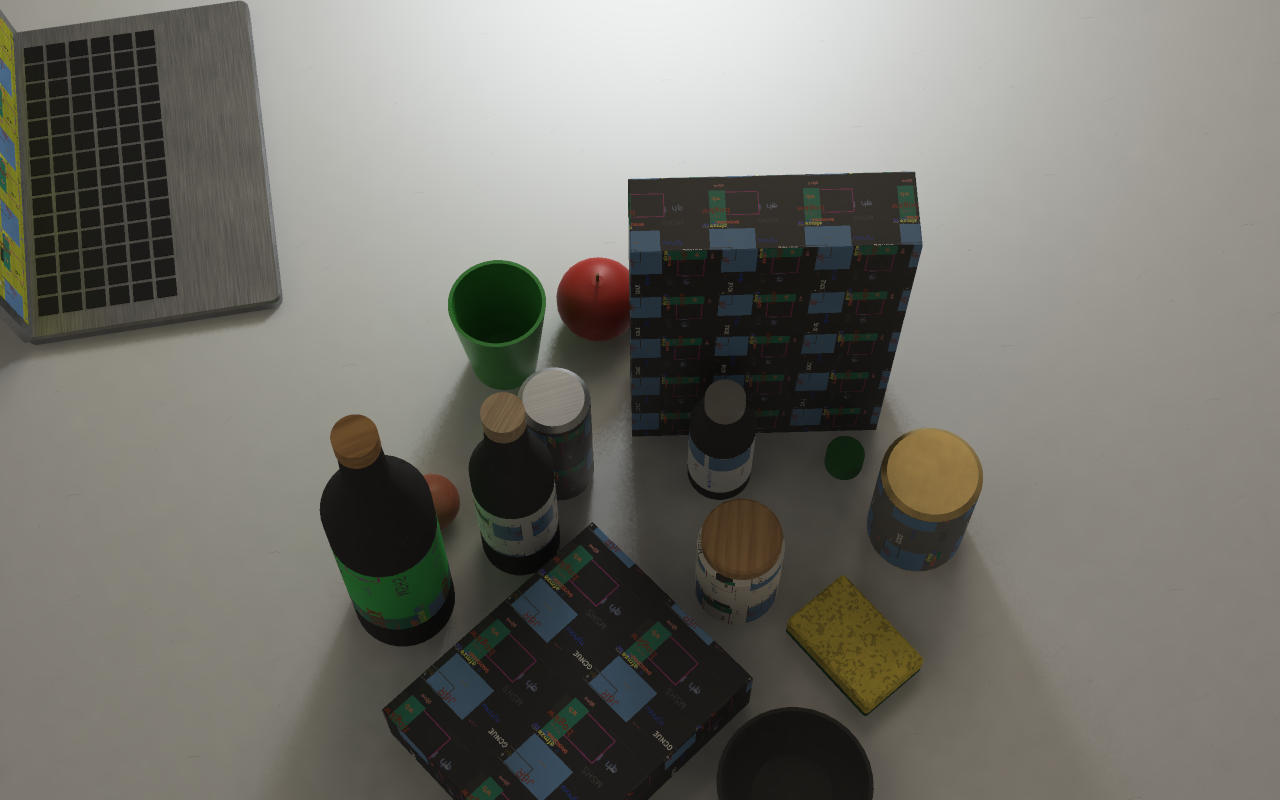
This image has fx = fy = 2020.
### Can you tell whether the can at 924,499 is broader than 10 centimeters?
no

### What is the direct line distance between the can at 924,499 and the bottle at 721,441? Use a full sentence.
The direct distance between the can at 924,499 and the bottle at 721,441 works out to 15 centimeters.

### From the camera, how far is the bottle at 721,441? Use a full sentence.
The distance between the lens and the bottle at 721,441 is 148 centimeters.

